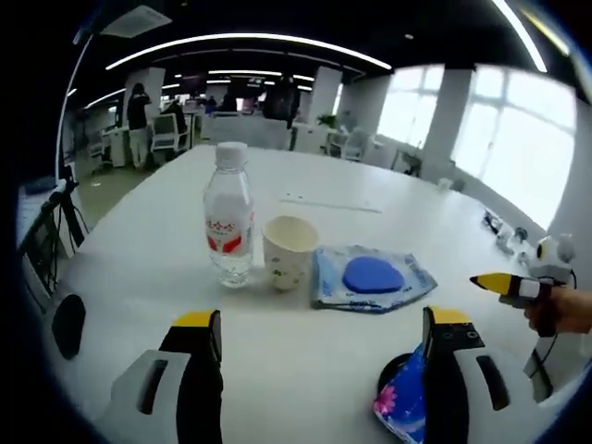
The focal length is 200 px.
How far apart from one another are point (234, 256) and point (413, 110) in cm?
396.2

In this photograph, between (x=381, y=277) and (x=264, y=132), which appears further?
(x=264, y=132)

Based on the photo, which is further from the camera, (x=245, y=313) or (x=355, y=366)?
(x=245, y=313)

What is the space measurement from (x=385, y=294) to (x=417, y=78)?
4.181 m

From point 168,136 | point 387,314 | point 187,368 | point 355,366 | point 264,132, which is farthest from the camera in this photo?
point 168,136

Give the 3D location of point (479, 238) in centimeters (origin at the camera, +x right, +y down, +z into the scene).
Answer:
(67.2, 4.3, 59.8)

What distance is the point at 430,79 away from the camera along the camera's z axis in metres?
2.280

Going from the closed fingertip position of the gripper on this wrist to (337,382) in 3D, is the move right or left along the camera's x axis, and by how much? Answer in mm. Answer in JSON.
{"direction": "right", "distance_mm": 25}

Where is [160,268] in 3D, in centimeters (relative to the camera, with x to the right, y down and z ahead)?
(-23.3, 6.1, 22.2)

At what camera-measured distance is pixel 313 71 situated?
13.541 feet

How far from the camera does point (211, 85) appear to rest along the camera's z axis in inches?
136.99

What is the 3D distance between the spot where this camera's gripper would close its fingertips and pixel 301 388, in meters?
0.114

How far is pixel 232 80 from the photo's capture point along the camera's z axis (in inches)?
91.07

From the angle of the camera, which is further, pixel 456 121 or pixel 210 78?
pixel 210 78

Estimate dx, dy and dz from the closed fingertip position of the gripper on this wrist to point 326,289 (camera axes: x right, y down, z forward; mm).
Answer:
(17, 34, 135)

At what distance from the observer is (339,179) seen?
72.2 centimetres

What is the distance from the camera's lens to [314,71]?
4.143 metres

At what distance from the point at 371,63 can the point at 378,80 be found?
0.523 m

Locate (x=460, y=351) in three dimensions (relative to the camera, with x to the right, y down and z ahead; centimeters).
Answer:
(6.2, 5.3, 5.4)

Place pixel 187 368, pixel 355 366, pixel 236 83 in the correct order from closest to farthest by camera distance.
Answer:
pixel 187 368, pixel 355 366, pixel 236 83

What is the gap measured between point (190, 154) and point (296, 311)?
82.7 cm

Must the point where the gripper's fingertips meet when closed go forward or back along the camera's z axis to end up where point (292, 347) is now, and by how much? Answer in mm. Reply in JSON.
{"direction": "forward", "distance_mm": 65}

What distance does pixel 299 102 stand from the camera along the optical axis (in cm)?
230.8

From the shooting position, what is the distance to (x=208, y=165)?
2.021 feet

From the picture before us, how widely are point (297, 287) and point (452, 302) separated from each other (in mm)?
291

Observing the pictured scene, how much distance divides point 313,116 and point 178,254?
545.4cm

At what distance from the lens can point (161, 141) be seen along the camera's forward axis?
6.161ft
